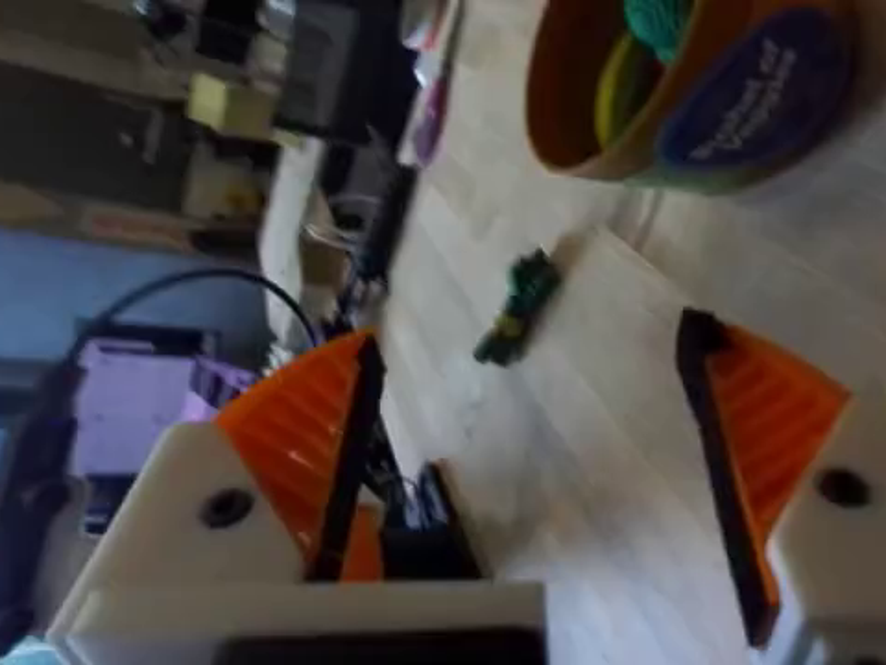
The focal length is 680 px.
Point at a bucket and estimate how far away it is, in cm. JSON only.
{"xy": [741, 104], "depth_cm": 27.9}
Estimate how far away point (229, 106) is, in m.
1.322
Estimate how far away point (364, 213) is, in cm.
92.5
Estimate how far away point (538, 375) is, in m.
0.488
